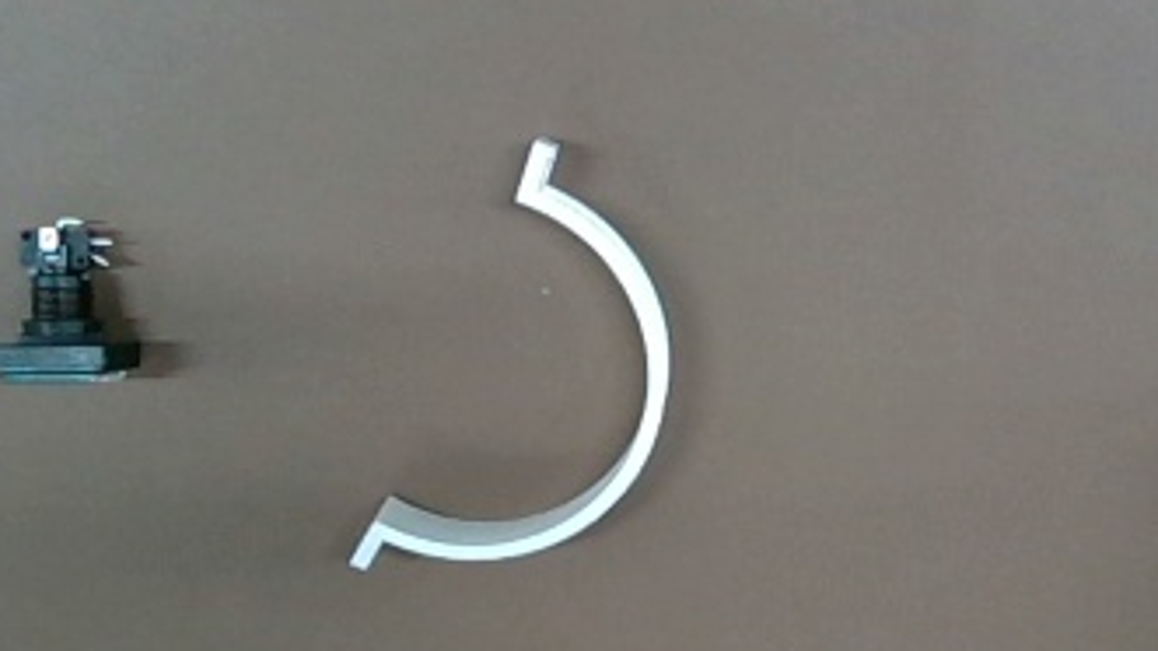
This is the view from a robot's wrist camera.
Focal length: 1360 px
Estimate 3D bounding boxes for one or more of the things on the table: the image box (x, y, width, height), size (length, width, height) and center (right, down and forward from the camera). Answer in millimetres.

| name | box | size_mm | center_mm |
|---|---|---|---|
| white curved plastic part | [350, 140, 322, 430] | [190, 94, 15] | [-13, 31, 567] |

